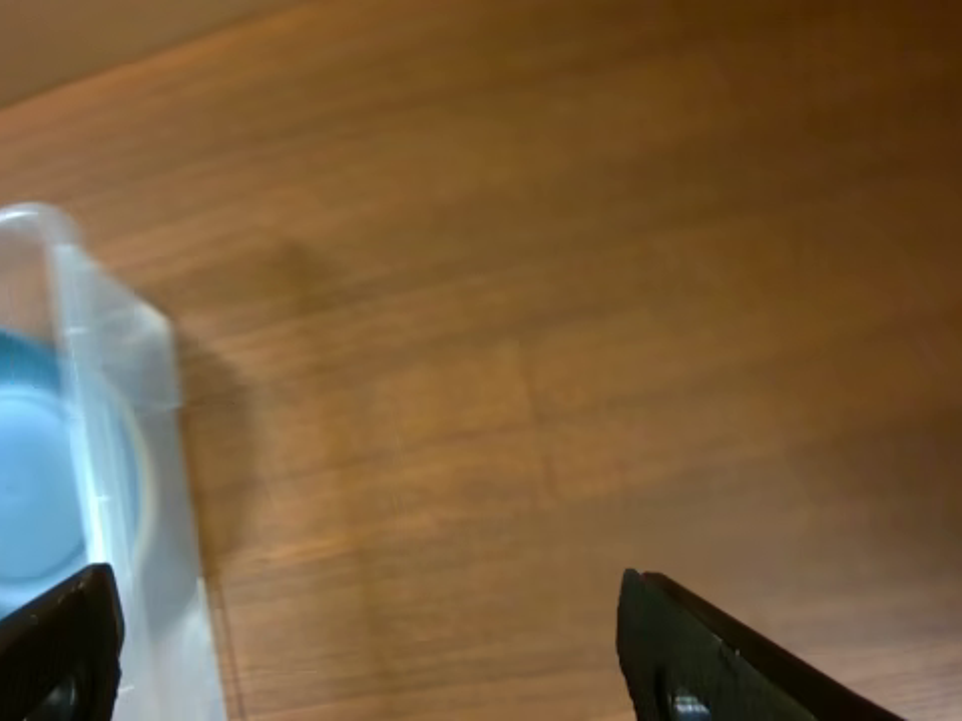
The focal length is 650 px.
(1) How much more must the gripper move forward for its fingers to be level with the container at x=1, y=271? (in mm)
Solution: Still 267 millimeters.
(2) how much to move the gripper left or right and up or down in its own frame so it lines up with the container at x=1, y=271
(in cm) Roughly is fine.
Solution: Move the gripper 21 centimeters to the left and 3 centimeters down.
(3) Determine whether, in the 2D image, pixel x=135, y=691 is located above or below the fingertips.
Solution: In the 2D image, pixel x=135, y=691 is below the fingertips.
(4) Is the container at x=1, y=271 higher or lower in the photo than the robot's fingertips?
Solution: The container at x=1, y=271 is higher in the photo.
